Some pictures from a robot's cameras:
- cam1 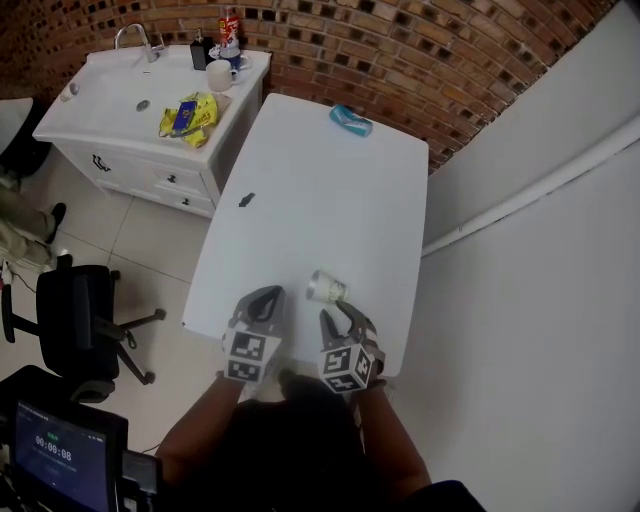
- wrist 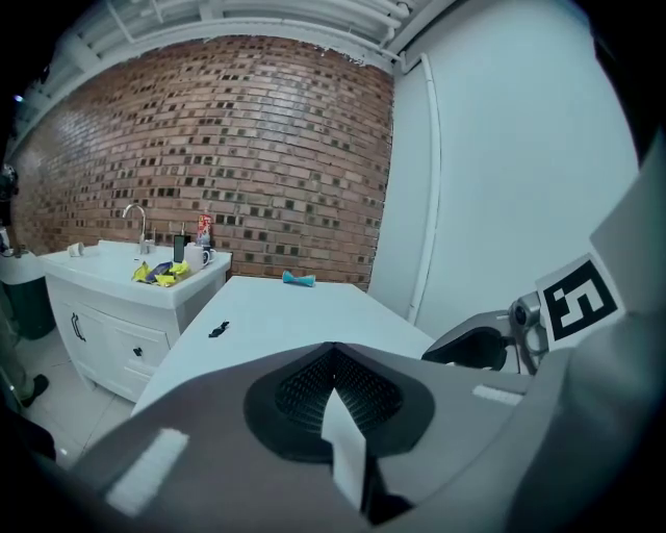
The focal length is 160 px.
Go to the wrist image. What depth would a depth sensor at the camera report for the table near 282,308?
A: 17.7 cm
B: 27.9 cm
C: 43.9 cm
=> C
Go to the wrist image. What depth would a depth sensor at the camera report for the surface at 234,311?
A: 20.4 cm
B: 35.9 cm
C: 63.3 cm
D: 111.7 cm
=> B
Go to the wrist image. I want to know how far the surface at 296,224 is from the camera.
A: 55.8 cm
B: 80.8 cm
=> B
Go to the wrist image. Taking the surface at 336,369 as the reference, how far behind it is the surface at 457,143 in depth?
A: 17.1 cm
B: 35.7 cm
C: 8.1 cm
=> B
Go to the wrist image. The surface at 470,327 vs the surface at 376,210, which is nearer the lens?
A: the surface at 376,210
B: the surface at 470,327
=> B
